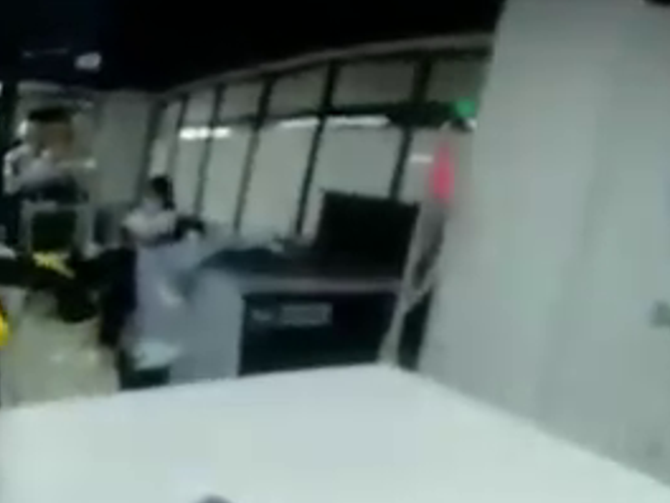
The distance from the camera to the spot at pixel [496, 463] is 0.70 m.
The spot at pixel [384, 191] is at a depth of 4.13 m.
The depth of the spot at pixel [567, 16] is 2.64 m.
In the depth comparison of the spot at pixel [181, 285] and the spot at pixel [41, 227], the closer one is the spot at pixel [181, 285].
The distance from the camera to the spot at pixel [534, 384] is 2.54 m.
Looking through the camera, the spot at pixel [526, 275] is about 2.62 m away.
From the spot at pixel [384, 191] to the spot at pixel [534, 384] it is 2.05 m.
